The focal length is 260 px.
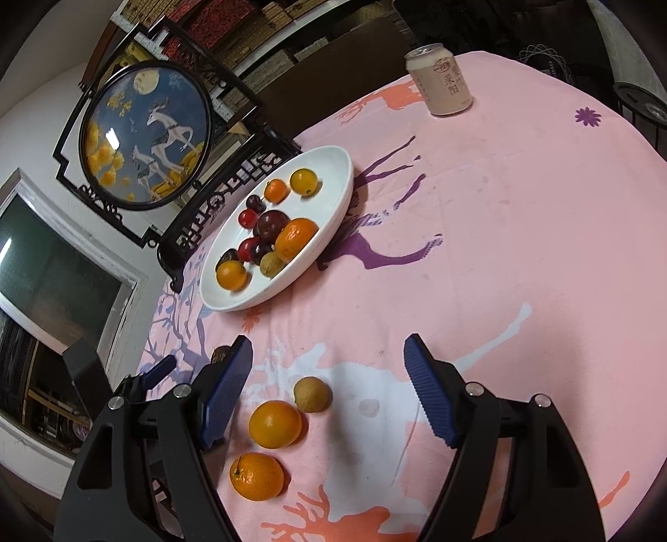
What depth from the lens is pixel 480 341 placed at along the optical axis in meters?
0.125

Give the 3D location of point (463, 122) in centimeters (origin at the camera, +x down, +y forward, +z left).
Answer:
(-17.2, 22.9, -15.4)

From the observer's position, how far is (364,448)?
128 mm

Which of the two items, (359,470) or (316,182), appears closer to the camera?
(359,470)

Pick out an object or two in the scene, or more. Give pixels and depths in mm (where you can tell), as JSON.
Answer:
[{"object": "small tan fruit", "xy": [313, 394], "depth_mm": 155}, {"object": "dark fruit", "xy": [219, 355]}, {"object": "drink can", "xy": [444, 81], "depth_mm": 214}]

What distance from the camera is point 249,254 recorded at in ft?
0.914

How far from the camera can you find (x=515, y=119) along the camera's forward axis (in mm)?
181

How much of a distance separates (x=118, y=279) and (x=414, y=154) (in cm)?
153.4

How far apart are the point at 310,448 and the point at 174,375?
0.281 metres

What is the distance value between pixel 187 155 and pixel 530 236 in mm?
519

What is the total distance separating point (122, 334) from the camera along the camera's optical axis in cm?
97.7

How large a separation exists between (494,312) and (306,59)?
111.3cm

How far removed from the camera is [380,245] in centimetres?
21.1

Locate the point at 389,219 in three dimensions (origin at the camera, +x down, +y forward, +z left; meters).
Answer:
(-0.046, 0.220, -0.052)

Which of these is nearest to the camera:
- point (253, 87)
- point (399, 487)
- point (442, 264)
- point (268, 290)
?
point (399, 487)

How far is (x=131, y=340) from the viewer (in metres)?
1.004

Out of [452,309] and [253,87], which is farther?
[253,87]

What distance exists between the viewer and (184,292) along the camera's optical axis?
445 mm
